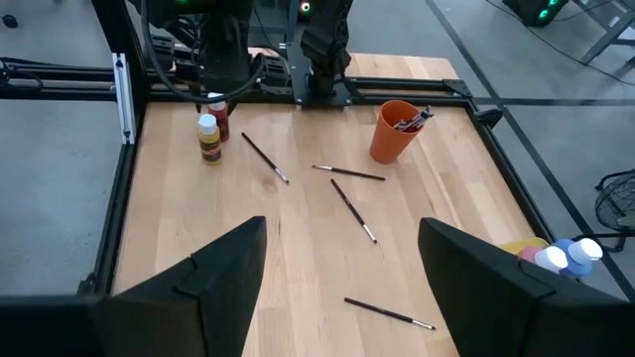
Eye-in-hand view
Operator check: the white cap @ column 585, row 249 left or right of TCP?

Right

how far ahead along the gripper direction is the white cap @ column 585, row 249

25.0cm

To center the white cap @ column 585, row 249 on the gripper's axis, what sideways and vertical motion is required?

33.1cm to the right, 17.3cm down

